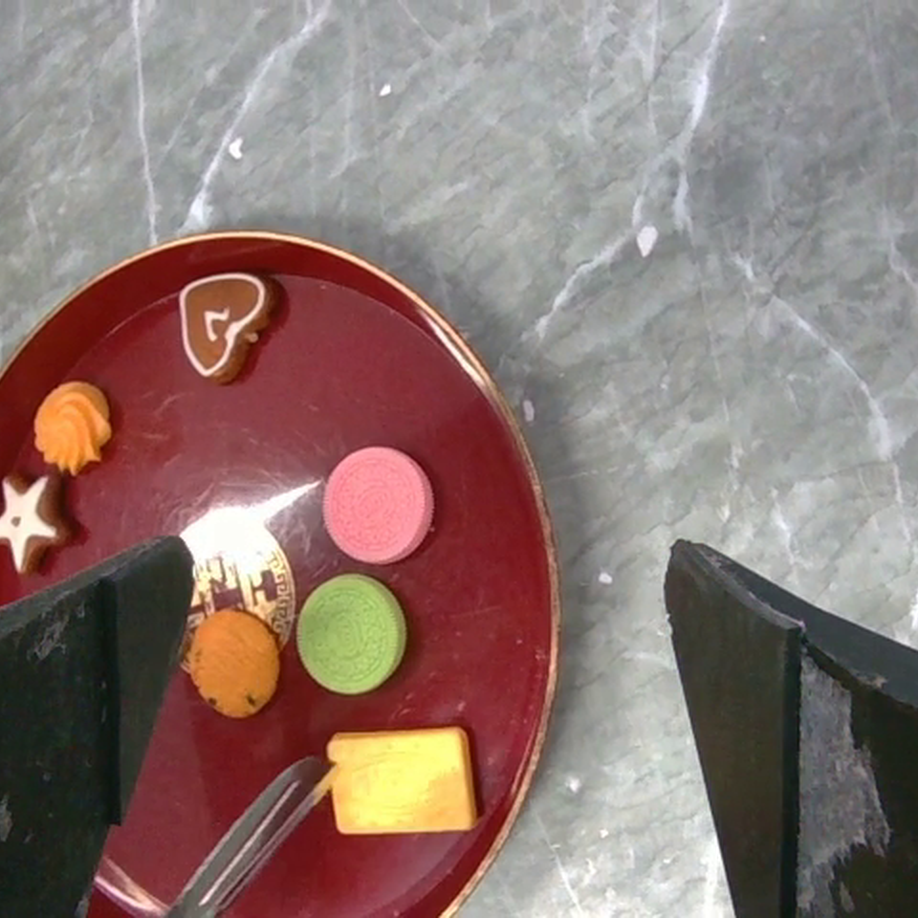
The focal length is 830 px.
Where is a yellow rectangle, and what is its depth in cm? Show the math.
Pixel: (400, 779)
Edges: (399, 732), (405, 833)
Apparent size = √((405 − 399)² + (833 − 732)²) = 101 px
Real size ≈ 3.6 cm
Distance from the camera = focal length × real size ÷ apparent size = 830 × 3.6 ÷ 101 = 29.6 cm
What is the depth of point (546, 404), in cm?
31.0
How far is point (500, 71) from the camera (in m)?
0.331
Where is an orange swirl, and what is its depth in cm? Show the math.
Pixel: (75, 415)
Edges: (53, 464), (93, 385)
Apparent size = √((93 − 53)² + (464 − 385)²) = 89 px
Real size ≈ 4.1 cm
Distance from the camera = focal length × real size ÷ apparent size = 830 × 4.1 ÷ 89 = 38.2 cm
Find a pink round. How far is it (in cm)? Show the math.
Pixel: (379, 488)
Edges: (378, 448), (378, 563)
Apparent size = 563 − 448 = 115 px
Real size ≈ 4.4 cm
Distance from the camera = focal length × real size ÷ apparent size = 830 × 4.4 ÷ 115 = 31.8 cm
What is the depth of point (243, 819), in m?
0.303
